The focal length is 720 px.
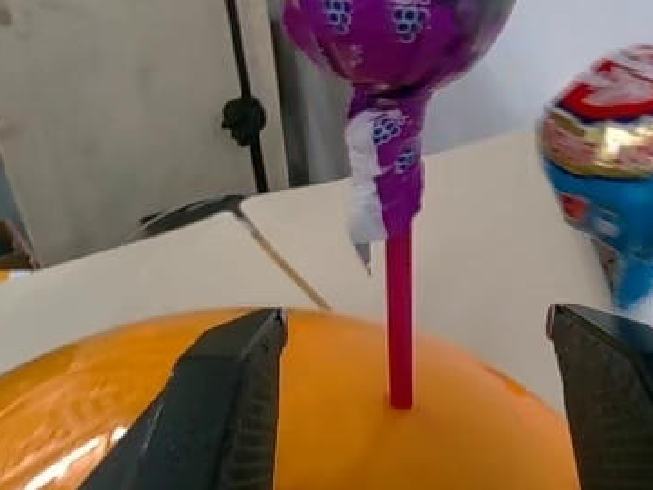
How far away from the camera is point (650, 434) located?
0.07 metres

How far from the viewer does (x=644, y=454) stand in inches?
2.67

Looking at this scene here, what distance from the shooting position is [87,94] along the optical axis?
964 mm

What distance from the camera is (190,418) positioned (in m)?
0.07

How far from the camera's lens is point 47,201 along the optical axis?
988mm

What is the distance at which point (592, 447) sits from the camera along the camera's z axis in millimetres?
84

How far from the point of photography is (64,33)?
936 mm

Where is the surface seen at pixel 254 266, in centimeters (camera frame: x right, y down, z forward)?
(-5.4, 1.7, 54.8)

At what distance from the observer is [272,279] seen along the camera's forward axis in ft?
1.73

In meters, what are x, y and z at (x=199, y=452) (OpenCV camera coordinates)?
(-0.012, 0.019, 0.066)

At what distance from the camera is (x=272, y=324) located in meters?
0.10
